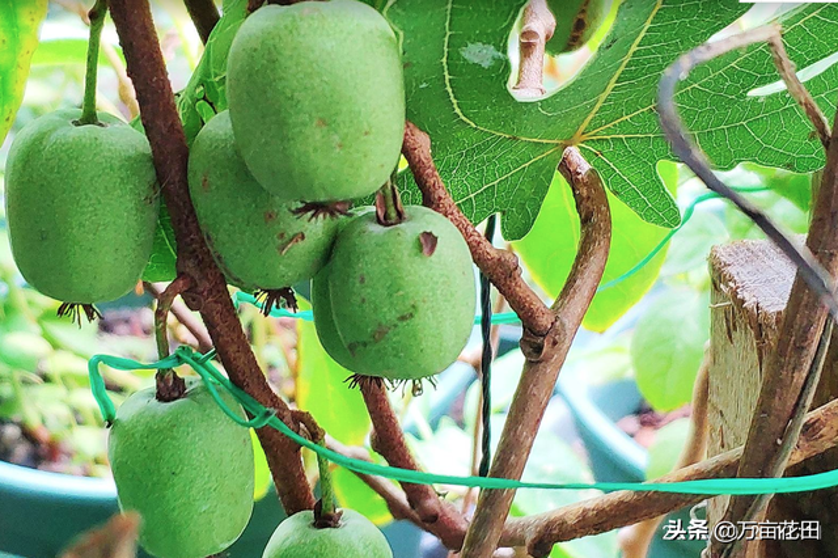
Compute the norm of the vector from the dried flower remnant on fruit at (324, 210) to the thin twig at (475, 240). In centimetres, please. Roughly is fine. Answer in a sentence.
As the crow flies, the dried flower remnant on fruit at (324, 210) to the thin twig at (475, 240) is 3 centimetres.
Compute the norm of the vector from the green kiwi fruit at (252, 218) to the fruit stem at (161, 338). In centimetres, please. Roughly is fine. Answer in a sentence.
As the crow flies, the green kiwi fruit at (252, 218) to the fruit stem at (161, 338) is 3 centimetres.
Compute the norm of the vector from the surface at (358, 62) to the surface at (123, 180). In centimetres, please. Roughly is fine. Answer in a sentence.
As the crow flies, the surface at (358, 62) to the surface at (123, 180) is 5 centimetres.
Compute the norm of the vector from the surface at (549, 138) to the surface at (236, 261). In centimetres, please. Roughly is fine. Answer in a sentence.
As the crow flies, the surface at (549, 138) to the surface at (236, 261) is 8 centimetres.
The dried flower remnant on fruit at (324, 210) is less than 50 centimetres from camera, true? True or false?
true
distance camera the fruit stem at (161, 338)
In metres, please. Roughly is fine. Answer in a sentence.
The camera sees the fruit stem at (161, 338) at a depth of 0.23 metres.
